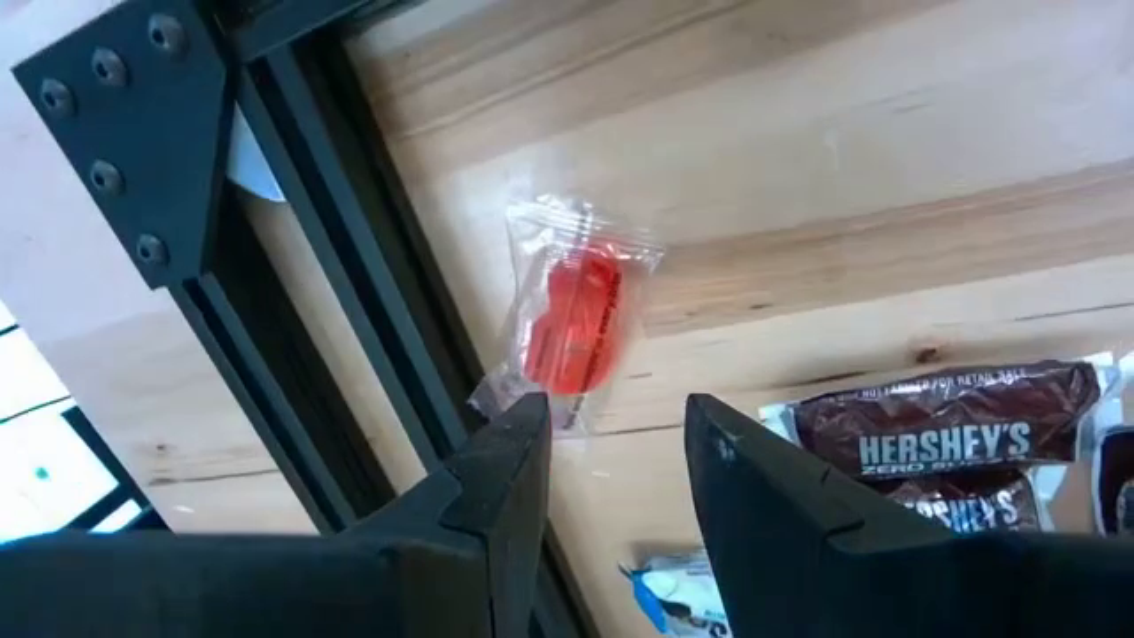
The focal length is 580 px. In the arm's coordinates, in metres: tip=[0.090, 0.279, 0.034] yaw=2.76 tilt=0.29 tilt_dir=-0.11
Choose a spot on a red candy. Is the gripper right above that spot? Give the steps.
Red candy: at (576, 319)
Where the gripper would land: (661, 323)
Offset right in the picture ≈ -0.020 m
Offset up in the picture ≈ 0.003 m
Picture right, in the arm's axes = (cos(yaw), sin(yaw)) = (cos(2.76), sin(2.76)) = (-0.928, 0.372)
Picture up, in the arm's axes = (-sin(yaw), cos(yaw)) = (-0.372, -0.928)
Move = offset right * picture right + offset up * picture up = -0.020 * (-0.928, 0.372) + 0.003 * (-0.372, -0.928) = (0.017, -0.010) m
Goal = tip + move = (0.090, 0.279) + (0.017, -0.010) = (0.107, 0.269) m
Length of the move = sqrt(0.017^2 + (-0.010)^2) = 0.01972 m
Lined up (within 0.02 m)? 0.01972 < 0.02, so yes
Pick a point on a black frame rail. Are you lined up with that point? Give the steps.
Black frame rail: at (344, 254)
Where the gripper would land: (661, 323)
Offset right in the picture ≈ -0.079 m
Offset up in the picture ≈ 0.019 m
Picture right, in the arm's axes = (cos(yaw), sin(yaw)) = (cos(2.76), sin(2.76)) = (-0.928, 0.372)
Picture up, in the arm's axes = (-sin(yaw), cos(yaw)) = (-0.372, -0.928)
Move = offset right * picture right + offset up * picture up = -0.079 * (-0.928, 0.372) + 0.019 * (-0.372, -0.928) = (0.066, -0.047) m
Goal = tip + move = (0.090, 0.279) + (0.066, -0.047) = (0.156, 0.232) m
Length of the move = sqrt(0.066^2 + (-0.047)^2) = 0.081 m
Lined up (within 0.02 m)? 0.081 >= 0.02, so no
